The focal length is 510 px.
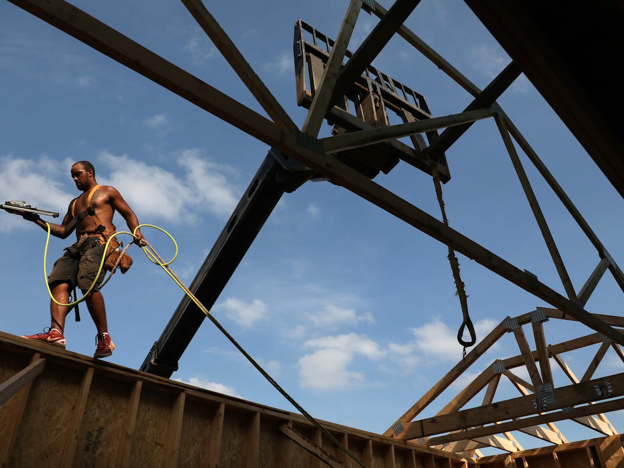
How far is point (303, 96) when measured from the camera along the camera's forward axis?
5.32 metres

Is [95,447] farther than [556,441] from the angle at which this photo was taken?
No

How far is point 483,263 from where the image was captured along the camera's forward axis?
4.18 metres

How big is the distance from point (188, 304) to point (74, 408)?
2.13 meters

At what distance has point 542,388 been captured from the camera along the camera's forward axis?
24.5 feet

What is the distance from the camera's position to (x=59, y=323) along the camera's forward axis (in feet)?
14.2

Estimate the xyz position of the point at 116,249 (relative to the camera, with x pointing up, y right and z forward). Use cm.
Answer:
(-14, -176, 451)

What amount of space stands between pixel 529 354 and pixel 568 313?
137 inches

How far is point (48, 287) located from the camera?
423 centimetres

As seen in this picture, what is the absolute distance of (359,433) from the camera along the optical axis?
23.2 feet

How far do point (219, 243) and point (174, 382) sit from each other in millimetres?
1871

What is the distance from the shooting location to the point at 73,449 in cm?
416

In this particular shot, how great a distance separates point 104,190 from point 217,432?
2.74 meters

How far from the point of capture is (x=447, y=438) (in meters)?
8.67

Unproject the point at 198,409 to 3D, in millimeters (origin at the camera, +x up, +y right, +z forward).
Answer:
(-1863, -1210, 5351)

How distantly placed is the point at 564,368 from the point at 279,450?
21.5ft

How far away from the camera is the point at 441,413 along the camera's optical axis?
8.29m

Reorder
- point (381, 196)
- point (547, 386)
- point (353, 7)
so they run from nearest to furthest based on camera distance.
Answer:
1. point (381, 196)
2. point (353, 7)
3. point (547, 386)

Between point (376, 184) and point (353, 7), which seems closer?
point (376, 184)

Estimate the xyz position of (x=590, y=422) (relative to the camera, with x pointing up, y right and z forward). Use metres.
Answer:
(-3.31, 4.88, 8.99)

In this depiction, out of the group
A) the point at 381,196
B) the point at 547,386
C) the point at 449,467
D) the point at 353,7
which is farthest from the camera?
the point at 449,467

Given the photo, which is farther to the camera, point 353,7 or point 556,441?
point 556,441

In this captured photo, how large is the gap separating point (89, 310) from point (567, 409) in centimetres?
710
